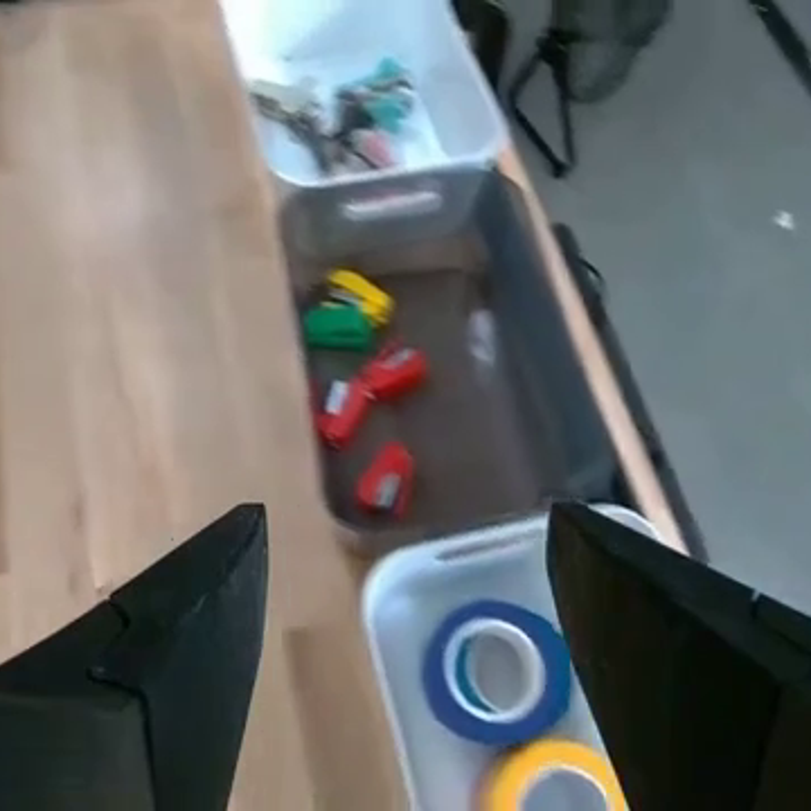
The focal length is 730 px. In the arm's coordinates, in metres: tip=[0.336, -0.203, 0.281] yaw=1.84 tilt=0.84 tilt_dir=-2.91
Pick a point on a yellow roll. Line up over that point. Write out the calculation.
Yellow roll: pixel (548, 755)
Spot straight below the gripper: (342, 704)
Offset right in the picture ≈ 0.085 m
Offset up in the picture ≈ -0.024 m
Picture right, in the arm's axes = (cos(yaw), sin(yaw)) = (cos(1.84), sin(1.84)) = (-0.266, 0.964)
Picture up, in the arm's axes = (-sin(yaw), cos(yaw)) = (-0.964, -0.266)
Move = offset right × picture right + offset up × picture up = 0.085 × (-0.266, 0.964) + (-0.024) × (-0.964, -0.266) = (0.001, 0.088) m
Target = tip + move = (0.336, -0.203) + (0.001, 0.088) = (0.337, -0.115) m
Length of the move = √(0.001² + 0.088²) = 0.088 m
Lined up already (within 0.02 m)? 0.088 ≥ 0.02, so no
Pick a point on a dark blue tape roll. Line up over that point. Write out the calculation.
Dark blue tape roll: pixel (498, 733)
Spot straight below the gripper: (342, 704)
Offset right in the picture ≈ 0.070 m
Offset up in the picture ≈ -0.015 m
Picture right, in the arm's axes = (cos(yaw), sin(yaw)) = (cos(1.84), sin(1.84)) = (-0.266, 0.964)
Picture up, in the arm's axes = (-sin(yaw), cos(yaw)) = (-0.964, -0.266)
Move = offset right × picture right + offset up × picture up = 0.070 × (-0.266, 0.964) + (-0.015) × (-0.964, -0.266) = (-0.004, 0.071) m
Target = tip + move = (0.336, -0.203) + (-0.004, 0.071) = (0.332, -0.132) m
Length of the move = √((-0.004)² + 0.071²) = 0.071 m
Lined up already (within 0.02 m)? 0.071 ≥ 0.02, so no
